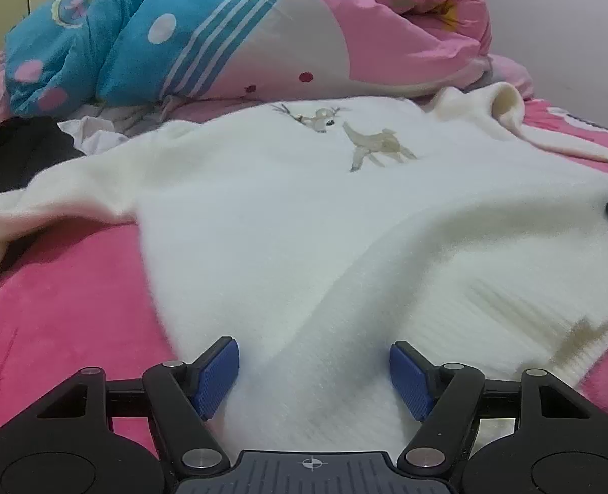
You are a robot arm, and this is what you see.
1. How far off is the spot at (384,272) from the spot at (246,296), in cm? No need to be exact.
7 cm
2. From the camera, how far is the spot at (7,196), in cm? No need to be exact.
27 cm
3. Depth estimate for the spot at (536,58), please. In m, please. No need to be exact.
1.36 m
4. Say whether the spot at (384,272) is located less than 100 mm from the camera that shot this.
no
